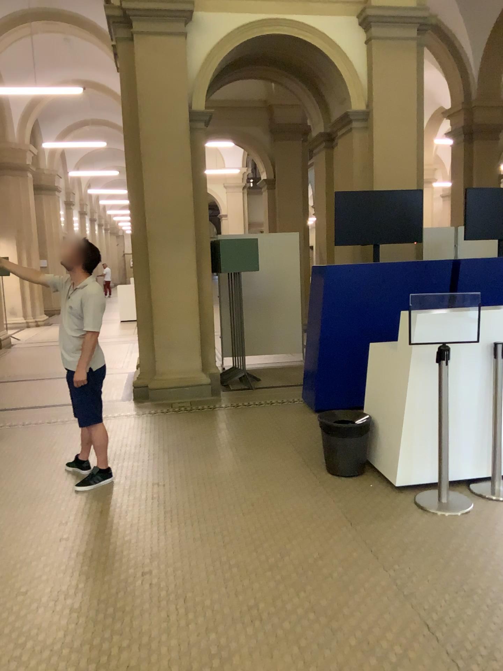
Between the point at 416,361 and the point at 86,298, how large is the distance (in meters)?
2.20

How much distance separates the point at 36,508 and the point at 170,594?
1.41 meters

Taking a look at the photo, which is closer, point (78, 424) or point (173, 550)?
point (173, 550)

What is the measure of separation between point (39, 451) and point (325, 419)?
7.73ft

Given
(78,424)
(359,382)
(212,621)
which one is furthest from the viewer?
(359,382)

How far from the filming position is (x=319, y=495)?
3.58 metres

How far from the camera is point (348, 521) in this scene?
3.21 metres

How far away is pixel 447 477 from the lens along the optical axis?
370 cm

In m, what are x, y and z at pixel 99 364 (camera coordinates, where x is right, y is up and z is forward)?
(-1.07, -0.22, 3.88)

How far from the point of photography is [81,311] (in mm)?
3758

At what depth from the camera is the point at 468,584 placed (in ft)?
8.42

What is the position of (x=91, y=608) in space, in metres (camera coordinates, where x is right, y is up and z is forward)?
(-0.72, -1.24, 2.50)

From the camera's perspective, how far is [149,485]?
12.6 feet

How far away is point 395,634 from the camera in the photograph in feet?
7.38

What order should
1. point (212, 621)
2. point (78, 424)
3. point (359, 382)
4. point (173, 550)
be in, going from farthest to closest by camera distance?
point (359, 382) → point (78, 424) → point (173, 550) → point (212, 621)

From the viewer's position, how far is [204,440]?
15.7 ft

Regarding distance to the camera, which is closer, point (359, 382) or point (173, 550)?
point (173, 550)

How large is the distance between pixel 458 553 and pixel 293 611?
976 mm

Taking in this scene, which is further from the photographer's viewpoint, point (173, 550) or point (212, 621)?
point (173, 550)

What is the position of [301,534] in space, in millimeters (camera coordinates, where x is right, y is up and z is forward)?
(270, -1113, 3072)

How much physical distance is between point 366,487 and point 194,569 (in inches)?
55.3

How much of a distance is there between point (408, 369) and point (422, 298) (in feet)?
1.47

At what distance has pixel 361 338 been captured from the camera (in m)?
4.08
